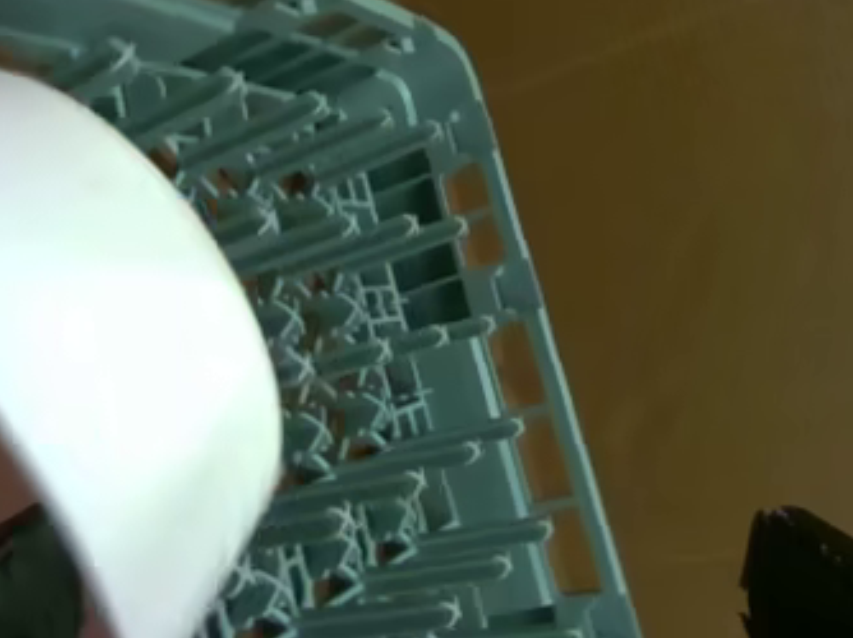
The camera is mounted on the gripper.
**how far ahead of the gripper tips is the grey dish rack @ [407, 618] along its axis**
15.8 centimeters

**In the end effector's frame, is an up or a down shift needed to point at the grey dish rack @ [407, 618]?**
down

